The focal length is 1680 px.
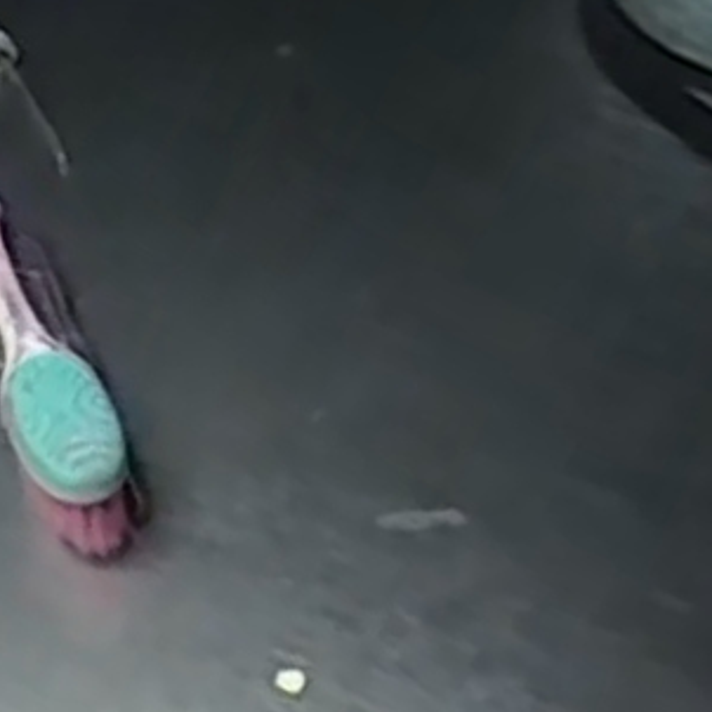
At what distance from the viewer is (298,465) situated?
0.812ft

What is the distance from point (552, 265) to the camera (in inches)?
10.88

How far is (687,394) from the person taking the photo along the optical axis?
0.258 metres

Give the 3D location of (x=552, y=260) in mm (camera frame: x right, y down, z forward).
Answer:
(32, -16, 277)

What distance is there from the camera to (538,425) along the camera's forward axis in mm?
253

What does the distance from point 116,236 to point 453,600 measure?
0.097m

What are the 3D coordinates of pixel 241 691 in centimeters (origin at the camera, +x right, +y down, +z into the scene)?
(-1.5, 4.3, 22.1)

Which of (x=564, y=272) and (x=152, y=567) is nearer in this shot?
(x=152, y=567)

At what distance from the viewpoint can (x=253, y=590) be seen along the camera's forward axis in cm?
23.2

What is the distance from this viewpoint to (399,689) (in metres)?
0.221

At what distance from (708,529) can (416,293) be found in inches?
2.39

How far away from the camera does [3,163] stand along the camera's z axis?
30.8 centimetres

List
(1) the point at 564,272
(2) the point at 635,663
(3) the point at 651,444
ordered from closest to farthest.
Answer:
(2) the point at 635,663, (3) the point at 651,444, (1) the point at 564,272

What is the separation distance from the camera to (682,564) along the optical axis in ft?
0.764

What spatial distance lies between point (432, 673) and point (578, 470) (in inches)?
1.57

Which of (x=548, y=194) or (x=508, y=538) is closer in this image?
(x=508, y=538)

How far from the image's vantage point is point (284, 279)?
0.909ft

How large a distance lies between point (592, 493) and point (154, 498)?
0.202ft

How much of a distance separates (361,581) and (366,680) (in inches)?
0.62

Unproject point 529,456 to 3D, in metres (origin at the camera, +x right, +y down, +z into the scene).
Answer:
(0.025, 0.014, 0.249)

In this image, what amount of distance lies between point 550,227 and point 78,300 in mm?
79

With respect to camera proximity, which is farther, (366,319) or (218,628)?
(366,319)

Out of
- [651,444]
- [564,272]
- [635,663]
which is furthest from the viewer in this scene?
[564,272]
